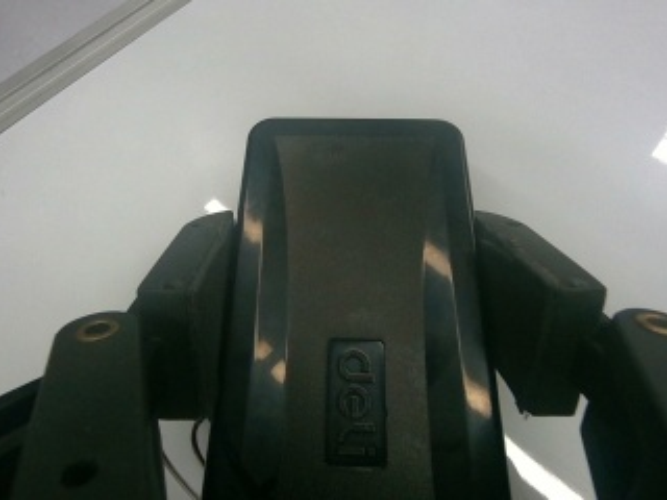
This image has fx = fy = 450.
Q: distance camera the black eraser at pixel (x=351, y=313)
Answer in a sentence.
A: From the lens, the black eraser at pixel (x=351, y=313) is about 8.1 cm away.
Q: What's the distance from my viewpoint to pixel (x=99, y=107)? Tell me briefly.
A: Measured from the camera, pixel (x=99, y=107) is 15.6 cm away.
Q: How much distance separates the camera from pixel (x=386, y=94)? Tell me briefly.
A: The camera depth at pixel (x=386, y=94) is 16.7 cm.
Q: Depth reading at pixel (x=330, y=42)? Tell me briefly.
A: The z-distance from the camera to pixel (x=330, y=42) is 17.7 cm.
